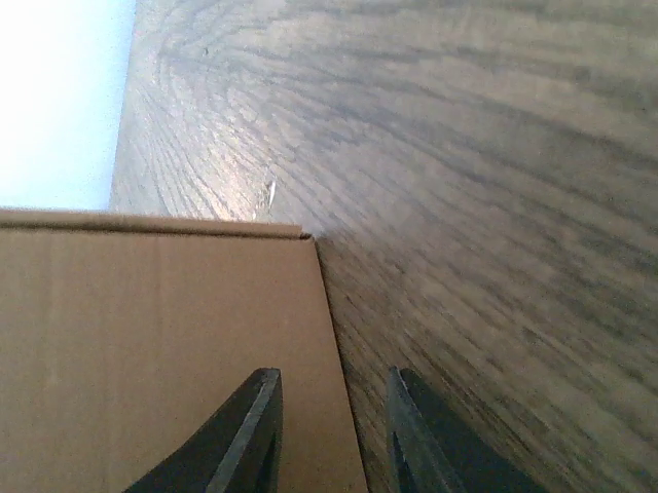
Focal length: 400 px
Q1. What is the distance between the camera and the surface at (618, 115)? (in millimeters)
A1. around 65 millimeters

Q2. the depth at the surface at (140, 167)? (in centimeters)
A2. around 42.1 centimeters

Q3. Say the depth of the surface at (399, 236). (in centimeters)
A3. around 10.4 centimeters

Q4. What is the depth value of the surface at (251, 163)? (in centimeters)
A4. around 18.5 centimeters

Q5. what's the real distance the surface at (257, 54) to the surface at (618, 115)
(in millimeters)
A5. around 161 millimeters

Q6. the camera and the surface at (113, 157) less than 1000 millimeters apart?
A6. yes

